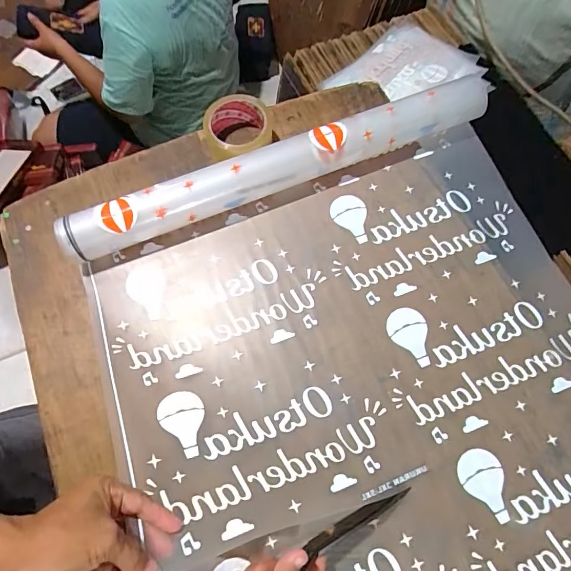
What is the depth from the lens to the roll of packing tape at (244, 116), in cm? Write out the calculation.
Edge pixels: (202, 136), (268, 113)
Physical span across the view ≈ 10.0 cm
Span in the image = √((268 - 202)² + (136 - 113)²) = 70 px
Focal length ≈ 410 px
Distance from the camera = focal length · physical span / span in the image = 410 · 10.0 / 70 = 58.6 cm
